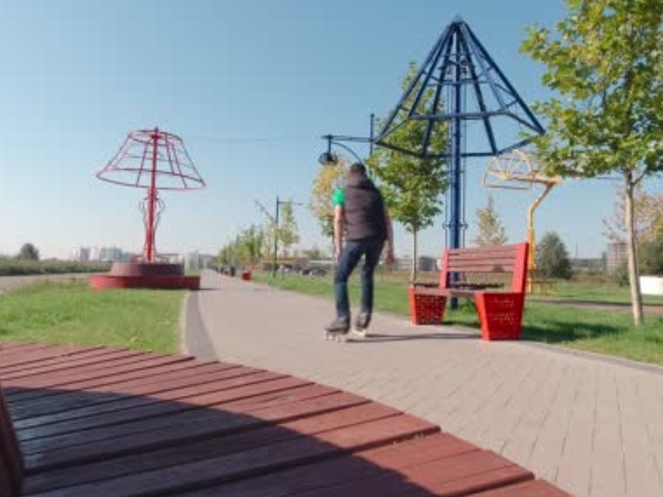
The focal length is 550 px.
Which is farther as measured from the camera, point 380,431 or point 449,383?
point 449,383

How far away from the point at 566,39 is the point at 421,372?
19.7 feet

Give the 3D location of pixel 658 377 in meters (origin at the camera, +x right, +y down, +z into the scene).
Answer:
(2.64, 1.05, 4.37)

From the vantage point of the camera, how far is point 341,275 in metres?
5.90

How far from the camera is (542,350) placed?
223 inches

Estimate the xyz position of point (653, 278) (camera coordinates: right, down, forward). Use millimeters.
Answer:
(14806, 1403, 24791)

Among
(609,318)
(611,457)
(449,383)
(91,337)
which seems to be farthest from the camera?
(609,318)

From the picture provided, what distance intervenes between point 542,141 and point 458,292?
10.7 ft

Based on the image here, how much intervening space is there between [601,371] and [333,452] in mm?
4017

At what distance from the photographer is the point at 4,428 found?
136 centimetres

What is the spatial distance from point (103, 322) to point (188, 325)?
3.69ft

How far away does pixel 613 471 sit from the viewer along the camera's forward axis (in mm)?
2422

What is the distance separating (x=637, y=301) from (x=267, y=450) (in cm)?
766

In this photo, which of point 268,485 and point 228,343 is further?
point 228,343

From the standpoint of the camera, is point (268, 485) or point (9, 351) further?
point (9, 351)

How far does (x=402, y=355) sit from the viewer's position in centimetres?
530

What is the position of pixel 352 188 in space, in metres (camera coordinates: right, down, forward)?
(0.23, -0.66, 6.04)

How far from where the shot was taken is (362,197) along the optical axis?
236 inches

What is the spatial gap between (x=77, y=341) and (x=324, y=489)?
5328mm

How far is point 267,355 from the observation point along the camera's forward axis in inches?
215

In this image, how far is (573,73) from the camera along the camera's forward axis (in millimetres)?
7748

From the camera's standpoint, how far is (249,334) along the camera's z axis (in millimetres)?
7002

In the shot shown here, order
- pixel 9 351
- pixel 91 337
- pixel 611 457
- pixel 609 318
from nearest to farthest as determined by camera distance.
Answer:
pixel 611 457 → pixel 9 351 → pixel 91 337 → pixel 609 318
